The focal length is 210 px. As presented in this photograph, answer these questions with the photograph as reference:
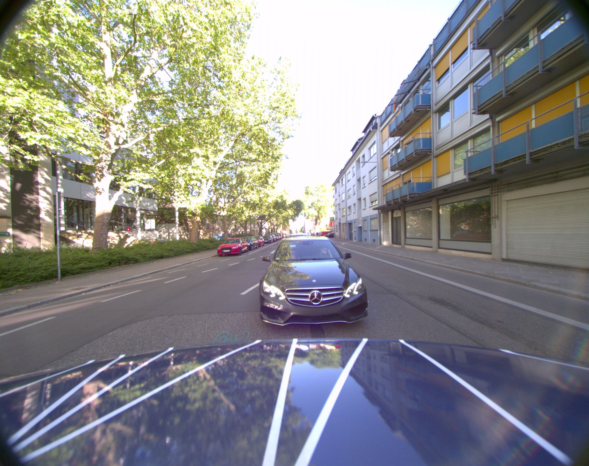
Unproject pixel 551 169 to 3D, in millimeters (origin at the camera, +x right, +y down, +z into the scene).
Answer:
(8651, -2211, 6994)

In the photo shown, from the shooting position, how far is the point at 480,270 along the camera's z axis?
8.04 meters

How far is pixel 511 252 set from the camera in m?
8.49

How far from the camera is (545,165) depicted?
6527 mm

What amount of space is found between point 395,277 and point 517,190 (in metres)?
6.11

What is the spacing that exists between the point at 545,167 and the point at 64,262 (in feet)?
58.6

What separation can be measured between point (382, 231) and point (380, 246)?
1911mm

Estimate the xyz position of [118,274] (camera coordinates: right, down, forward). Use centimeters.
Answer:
(-804, 178, 942)

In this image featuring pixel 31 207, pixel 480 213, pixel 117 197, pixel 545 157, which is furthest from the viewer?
pixel 480 213

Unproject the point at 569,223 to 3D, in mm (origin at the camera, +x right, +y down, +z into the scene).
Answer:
(8823, -380, 6672)

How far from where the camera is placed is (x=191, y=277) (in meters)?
8.59

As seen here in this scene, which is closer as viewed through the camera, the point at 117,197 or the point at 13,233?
the point at 117,197

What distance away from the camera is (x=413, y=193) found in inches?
512

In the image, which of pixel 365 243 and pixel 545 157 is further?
pixel 365 243

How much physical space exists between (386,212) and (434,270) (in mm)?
12693

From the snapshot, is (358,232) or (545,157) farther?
(358,232)

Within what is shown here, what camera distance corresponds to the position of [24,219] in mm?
12676

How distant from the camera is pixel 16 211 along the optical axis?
40.5 ft

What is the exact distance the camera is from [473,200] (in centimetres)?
1024

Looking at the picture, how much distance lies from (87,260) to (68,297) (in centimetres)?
363

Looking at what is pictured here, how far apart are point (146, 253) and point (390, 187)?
65.2 feet

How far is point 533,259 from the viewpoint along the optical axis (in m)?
7.68

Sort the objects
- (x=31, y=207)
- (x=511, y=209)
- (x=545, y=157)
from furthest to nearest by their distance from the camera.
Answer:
(x=31, y=207) > (x=511, y=209) > (x=545, y=157)
